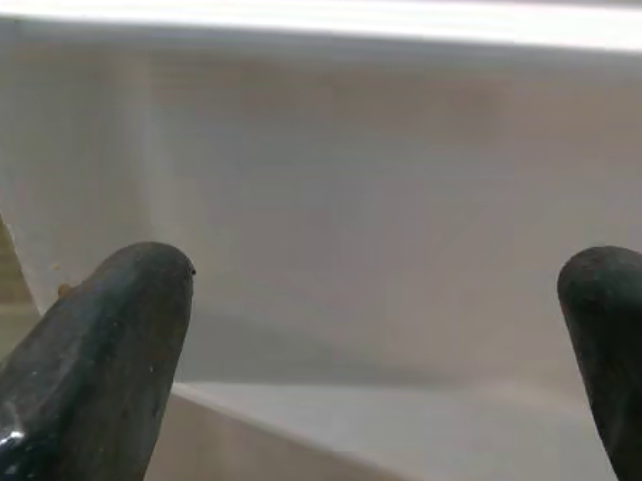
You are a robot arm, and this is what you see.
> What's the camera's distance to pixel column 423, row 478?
277 millimetres
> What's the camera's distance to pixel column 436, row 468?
280 millimetres
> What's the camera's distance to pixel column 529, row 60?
140 millimetres
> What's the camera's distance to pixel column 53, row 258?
300 millimetres
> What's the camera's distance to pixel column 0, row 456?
54 millimetres
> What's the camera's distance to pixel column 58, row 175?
287 millimetres
